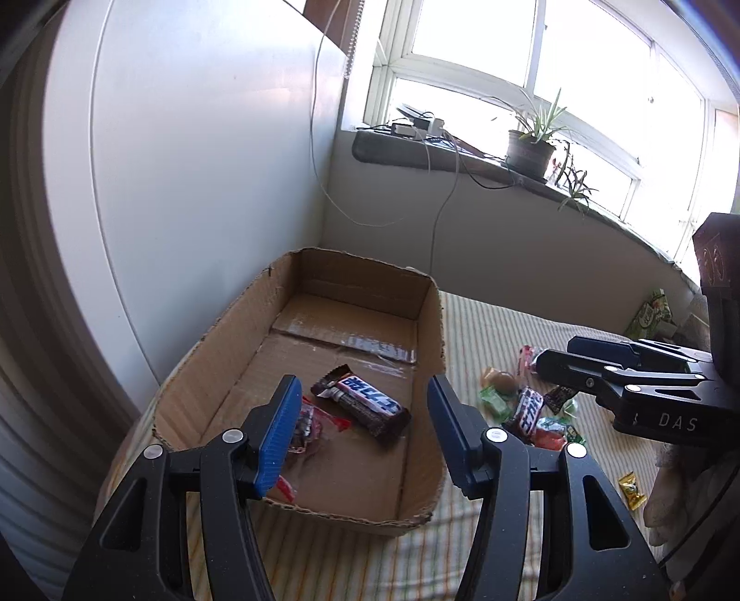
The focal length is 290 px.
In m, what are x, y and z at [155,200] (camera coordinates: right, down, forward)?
(-0.164, -0.084, 0.168)

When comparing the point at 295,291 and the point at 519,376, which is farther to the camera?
the point at 295,291

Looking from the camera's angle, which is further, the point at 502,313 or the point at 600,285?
the point at 600,285

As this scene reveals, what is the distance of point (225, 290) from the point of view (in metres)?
0.326

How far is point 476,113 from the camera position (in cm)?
107.7

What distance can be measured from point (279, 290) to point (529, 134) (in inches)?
26.13

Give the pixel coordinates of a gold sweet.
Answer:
(632, 488)

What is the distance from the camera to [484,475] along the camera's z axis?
6.3cm

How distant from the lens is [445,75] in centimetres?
97.3

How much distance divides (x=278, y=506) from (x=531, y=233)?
30.60 inches

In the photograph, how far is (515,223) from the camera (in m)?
0.639

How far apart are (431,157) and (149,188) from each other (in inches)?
23.73

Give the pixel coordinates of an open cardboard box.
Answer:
(430,333)

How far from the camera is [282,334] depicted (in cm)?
28.3

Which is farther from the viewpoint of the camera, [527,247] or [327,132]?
[527,247]

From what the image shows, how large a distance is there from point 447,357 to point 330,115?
55.1 cm

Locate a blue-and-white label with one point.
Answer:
(367, 398)

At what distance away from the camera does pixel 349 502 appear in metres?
0.159

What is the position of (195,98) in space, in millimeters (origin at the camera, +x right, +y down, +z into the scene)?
(-144, -178, 161)

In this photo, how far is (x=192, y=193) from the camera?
0.213 meters
